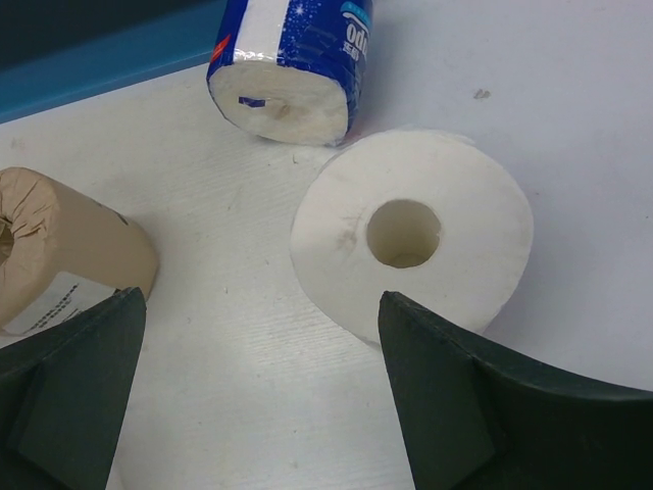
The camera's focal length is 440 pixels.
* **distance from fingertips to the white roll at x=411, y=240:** 5.5 inches.
